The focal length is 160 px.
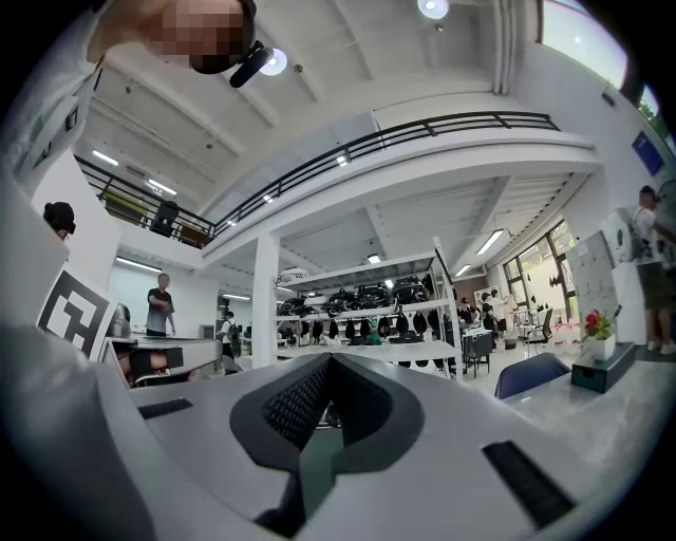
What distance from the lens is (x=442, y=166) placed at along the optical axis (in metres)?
1.202

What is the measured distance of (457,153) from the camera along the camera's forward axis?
1133mm

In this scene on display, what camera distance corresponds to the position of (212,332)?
145.03 inches

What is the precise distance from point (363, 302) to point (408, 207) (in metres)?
1.656

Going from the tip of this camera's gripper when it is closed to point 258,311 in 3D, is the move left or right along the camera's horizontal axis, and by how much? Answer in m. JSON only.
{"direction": "left", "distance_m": 0.950}

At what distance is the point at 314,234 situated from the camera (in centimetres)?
269.5

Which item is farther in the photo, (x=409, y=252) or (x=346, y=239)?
(x=409, y=252)

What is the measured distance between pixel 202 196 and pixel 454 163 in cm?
726.5

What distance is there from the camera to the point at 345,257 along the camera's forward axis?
3626 millimetres

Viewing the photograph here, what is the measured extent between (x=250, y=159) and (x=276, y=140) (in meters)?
0.879

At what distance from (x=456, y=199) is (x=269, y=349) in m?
3.277

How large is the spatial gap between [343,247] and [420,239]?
5.220ft

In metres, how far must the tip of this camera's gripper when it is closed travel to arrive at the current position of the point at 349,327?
1.948

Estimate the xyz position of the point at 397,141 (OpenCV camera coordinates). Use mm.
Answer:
(875, -1854, 1706)

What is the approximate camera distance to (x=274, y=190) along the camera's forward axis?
2.578m

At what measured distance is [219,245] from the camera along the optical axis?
2709 mm

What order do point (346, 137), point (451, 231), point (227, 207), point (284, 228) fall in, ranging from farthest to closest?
point (227, 207)
point (346, 137)
point (451, 231)
point (284, 228)

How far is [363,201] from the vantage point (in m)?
1.633

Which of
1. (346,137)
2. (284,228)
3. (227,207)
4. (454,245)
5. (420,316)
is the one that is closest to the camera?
(420,316)

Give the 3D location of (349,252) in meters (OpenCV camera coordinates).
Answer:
(0.333, -0.529, 3.386)

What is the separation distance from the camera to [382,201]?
1.631m

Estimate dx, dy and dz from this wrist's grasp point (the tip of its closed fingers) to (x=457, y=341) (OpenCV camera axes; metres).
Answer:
(0.945, 0.439, 0.871)

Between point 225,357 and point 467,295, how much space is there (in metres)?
6.543

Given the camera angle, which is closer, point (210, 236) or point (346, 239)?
point (346, 239)

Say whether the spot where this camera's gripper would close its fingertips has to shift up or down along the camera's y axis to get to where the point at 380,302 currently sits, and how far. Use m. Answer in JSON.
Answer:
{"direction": "down", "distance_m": 0.188}

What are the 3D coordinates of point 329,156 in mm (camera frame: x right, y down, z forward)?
(-72, -1898, 2180)

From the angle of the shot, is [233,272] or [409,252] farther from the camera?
[233,272]
